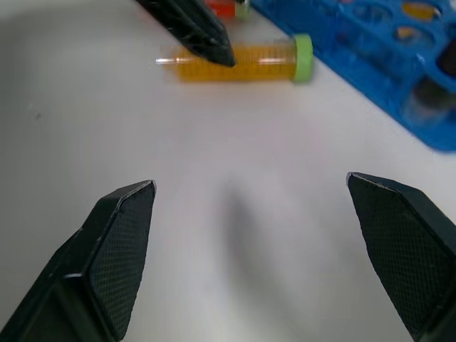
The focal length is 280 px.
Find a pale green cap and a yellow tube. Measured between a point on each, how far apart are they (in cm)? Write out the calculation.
Pale green cap: pixel (304, 50), depth ≈ 21.2 cm
Yellow tube: pixel (283, 60), depth ≈ 21.4 cm
Difference across the image ≈ 1.7 cm
Depth difference = 21.4 - 21.2 = 0.2 cm
Distance = √(difference across the image² + depth difference²) = √(1.7² + 0.2²) = 1.7 cm
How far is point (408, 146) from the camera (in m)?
0.196
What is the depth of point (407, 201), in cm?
7.0
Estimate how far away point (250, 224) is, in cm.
16.2
